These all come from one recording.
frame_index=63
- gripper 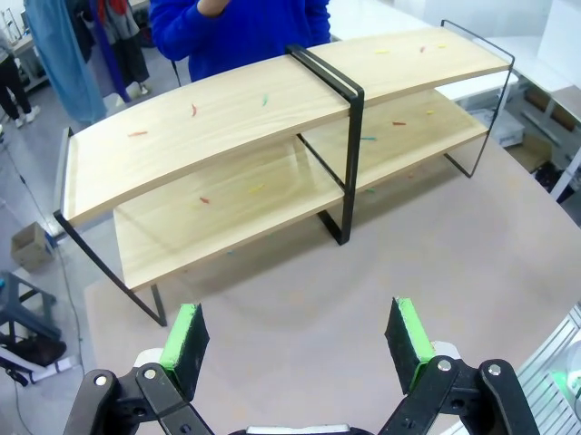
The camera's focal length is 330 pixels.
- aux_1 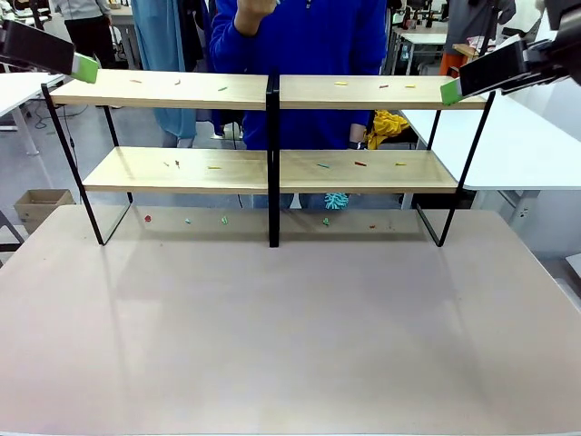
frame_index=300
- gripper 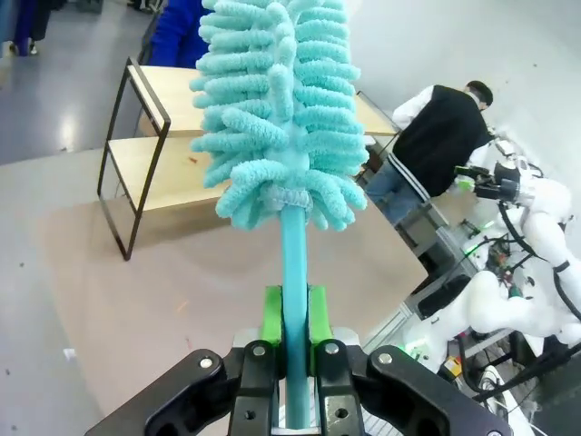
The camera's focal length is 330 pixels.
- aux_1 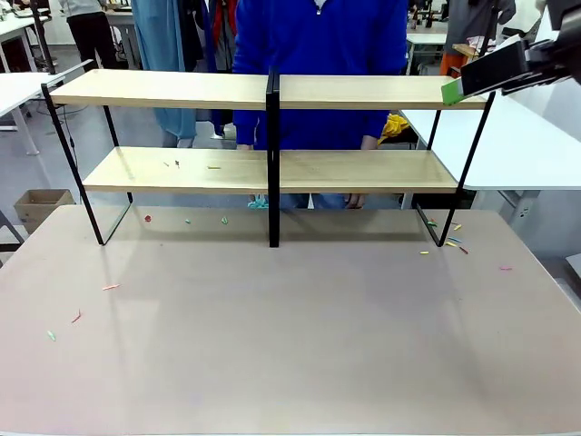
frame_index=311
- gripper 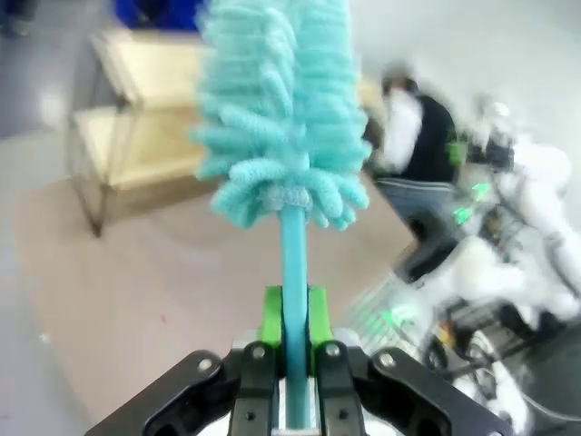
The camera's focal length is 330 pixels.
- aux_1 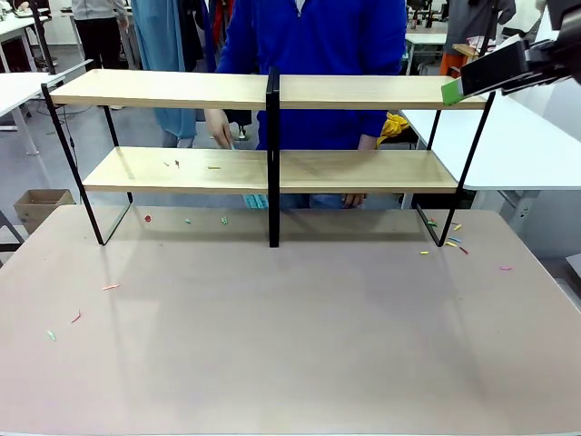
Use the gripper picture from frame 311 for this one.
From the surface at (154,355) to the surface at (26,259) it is 315 mm.
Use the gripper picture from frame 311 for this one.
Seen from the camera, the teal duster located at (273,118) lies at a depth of 119 mm.
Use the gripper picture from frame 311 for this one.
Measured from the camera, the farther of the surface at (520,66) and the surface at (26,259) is the surface at (520,66).
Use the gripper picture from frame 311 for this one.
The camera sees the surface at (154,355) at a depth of 542 mm.
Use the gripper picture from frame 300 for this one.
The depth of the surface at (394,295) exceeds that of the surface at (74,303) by 527 mm.
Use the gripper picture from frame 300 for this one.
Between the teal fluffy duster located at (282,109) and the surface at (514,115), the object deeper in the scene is the surface at (514,115).
